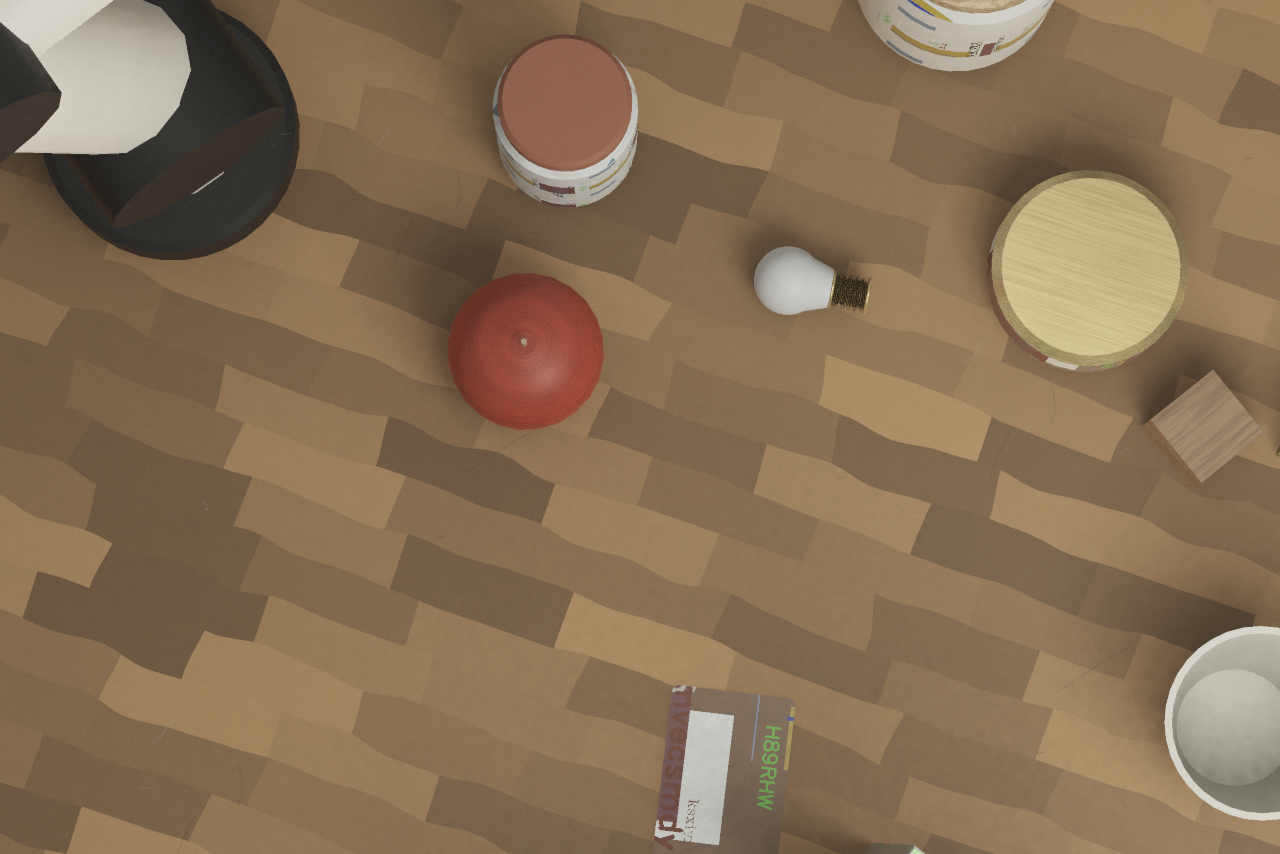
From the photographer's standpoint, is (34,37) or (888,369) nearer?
(34,37)

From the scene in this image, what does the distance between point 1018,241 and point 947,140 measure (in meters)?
0.066

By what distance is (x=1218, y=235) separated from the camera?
1.991m

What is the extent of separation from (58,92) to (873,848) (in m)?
0.561

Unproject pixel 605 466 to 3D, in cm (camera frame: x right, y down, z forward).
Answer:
(-1.5, 1.7, 198.1)

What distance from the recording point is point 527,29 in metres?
1.998

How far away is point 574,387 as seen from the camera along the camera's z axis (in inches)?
76.12

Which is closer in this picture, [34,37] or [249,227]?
[34,37]

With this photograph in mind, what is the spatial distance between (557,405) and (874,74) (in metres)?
0.210

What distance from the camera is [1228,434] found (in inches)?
76.72

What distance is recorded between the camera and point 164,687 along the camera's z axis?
6.469 ft

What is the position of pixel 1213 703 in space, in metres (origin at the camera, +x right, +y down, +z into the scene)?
(0.249, 0.120, 1.969)

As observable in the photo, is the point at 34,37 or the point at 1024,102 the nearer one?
the point at 34,37

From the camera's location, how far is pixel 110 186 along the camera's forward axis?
180.3 centimetres

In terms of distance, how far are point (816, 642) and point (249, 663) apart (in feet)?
0.808

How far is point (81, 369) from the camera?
198.4 centimetres

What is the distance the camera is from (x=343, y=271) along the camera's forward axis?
1.988 m
